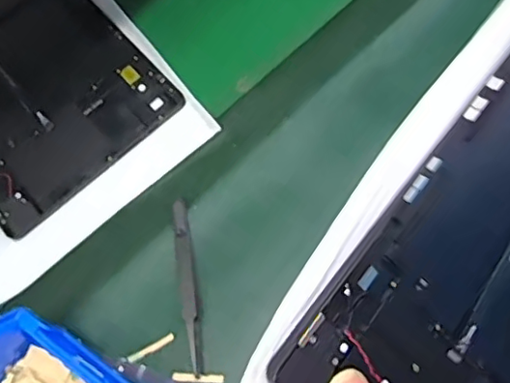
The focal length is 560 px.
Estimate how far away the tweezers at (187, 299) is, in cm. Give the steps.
Edges: (178, 199), (199, 377)
True span across the view ≈ 11.7 cm
Span in the image = √((199 − 178)² + (377 − 199)²) = 179 px
Depth = focal length × true span ÷ span in the image = 560 × 11.7 ÷ 179 = 36.6 cm
